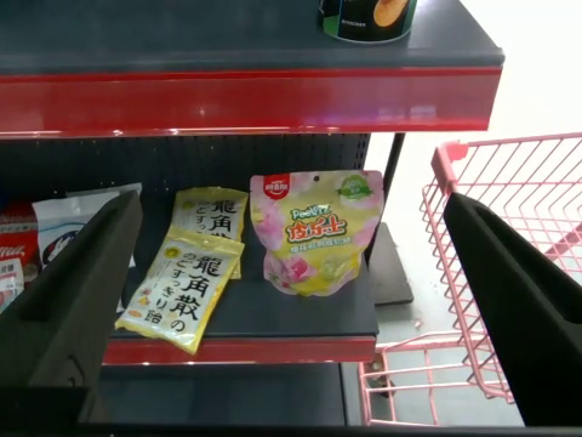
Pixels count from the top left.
Question: closest to cam between pixel (403,225) and pixel (392,397)? Reply in plain English.
Answer: pixel (392,397)

Question: quick q: pixel (220,96) under 35 cm from the cam? Return a boolean.
Answer: true

Question: Which is further off, pixel (417,33) or pixel (167,166)? Reply in plain English.
Answer: Pixel (167,166) is more distant.

Question: So how far away from us is pixel (6,410) in this picture? Reply in plain English.
Answer: Close to 5.5 cm.

